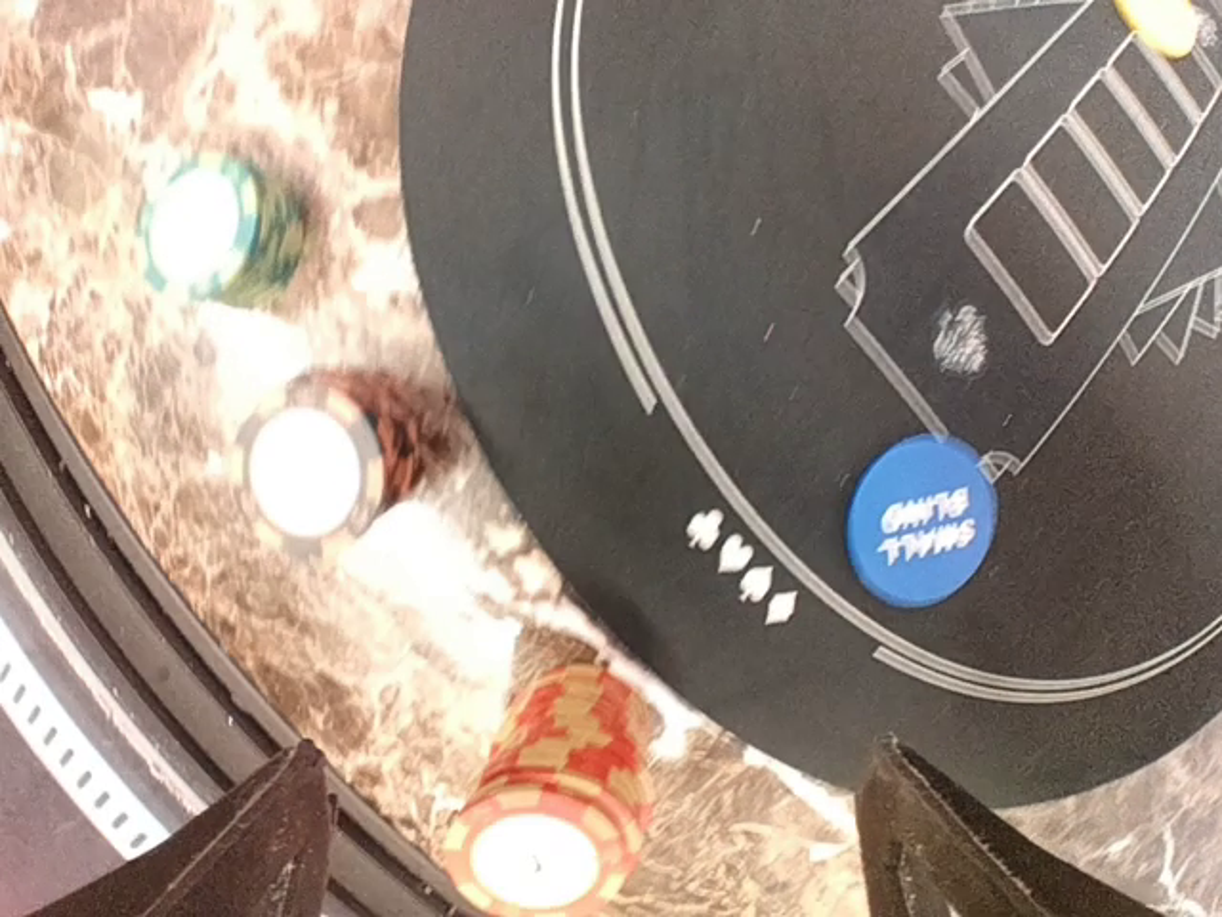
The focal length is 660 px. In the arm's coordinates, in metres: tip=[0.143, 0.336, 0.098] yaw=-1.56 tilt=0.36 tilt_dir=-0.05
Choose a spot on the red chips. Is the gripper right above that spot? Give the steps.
Red chips: at (554, 803)
Spot straight below the gripper: (590, 620)
Offset right in the picture: about -0.008 m
Offset up in the picture: about -0.020 m
Picture right, in the arm's axes = (cos(yaw), sin(yaw)) = (cos(-1.56), sin(-1.56)) = (0.011, -1.000)
Picture up, in the arm's axes = (-sin(yaw), cos(yaw)) = (1.000, 0.011)
Move = offset right * picture right + offset up * picture up = -0.008 * (0.011, -1.000) + (-0.020) * (1.000, 0.011) = (-0.020, 0.008) m
Goal = tip + move = (0.143, 0.336) + (-0.020, 0.008) = (0.123, 0.344) m
Distance to move = sqrt((-0.020)^2 + 0.008^2) = 0.022 m
Lined up (within 0.02 m)? 0.022 >= 0.02, so no
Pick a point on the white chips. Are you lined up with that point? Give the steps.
White chips: at (316, 469)
Spot straight below the gripper: (590, 620)
Offset right in the picture: about -0.061 m
Offset up in the picture: about 0.047 m
Picture right, in the arm's axes = (cos(yaw), sin(yaw)) = (cos(-1.56), sin(-1.56)) = (0.011, -1.000)
Picture up, in the arm's axes = (-sin(yaw), cos(yaw)) = (1.000, 0.011)
Move = offset right * picture right + offset up * picture up = -0.061 * (0.011, -1.000) + 0.047 * (1.000, 0.011) = (0.046, 0.062) m
Goal = tip + move = (0.143, 0.336) + (0.046, 0.062) = (0.189, 0.398) m
Distance to move = sqrt(0.046^2 + 0.062^2) = 0.077 m
Lined up (within 0.02 m)? 0.077 >= 0.02, so no
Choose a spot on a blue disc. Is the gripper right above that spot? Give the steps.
Blue disc: at (921, 520)
Spot straight below the gripper: (590, 620)
Offset right in the picture: about 0.094 m
Offset up in the picture: about 0.028 m
Picture right, in the arm's axes = (cos(yaw), sin(yaw)) = (cos(-1.56), sin(-1.56)) = (0.011, -1.000)
Picture up, in the arm's axes = (-sin(yaw), cos(yaw)) = (1.000, 0.011)
Move = offset right * picture right + offset up * picture up = 0.094 * (0.011, -1.000) + 0.028 * (1.000, 0.011) = (0.029, -0.094) m
Goal = tip + move = (0.143, 0.336) + (0.029, -0.094) = (0.172, 0.242) m
Distance to move = sqrt(0.029^2 + (-0.094)^2) = 0.098 m
Lined up (within 0.02 m)? 0.098 >= 0.02, so no
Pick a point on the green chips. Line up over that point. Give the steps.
Green chips: at (220, 226)
Spot straight below the gripper: (590, 620)
Offset right in the picture: about -0.092 m
Offset up in the picture: about 0.107 m
Picture right, in the arm's axes = (cos(yaw), sin(yaw)) = (cos(-1.56), sin(-1.56)) = (0.011, -1.000)
Picture up, in the arm's axes = (-sin(yaw), cos(yaw)) = (1.000, 0.011)
Move = offset right * picture right + offset up * picture up = -0.092 * (0.011, -1.000) + 0.107 * (1.000, 0.011) = (0.106, 0.093) m
Goal = tip + move = (0.143, 0.336) + (0.106, 0.093) = (0.249, 0.429) m
Distance to move = sqrt(0.106^2 + 0.093^2) = 0.141 m
Lined up before moving (within 0.02 m)? 0.141 >= 0.02, so no
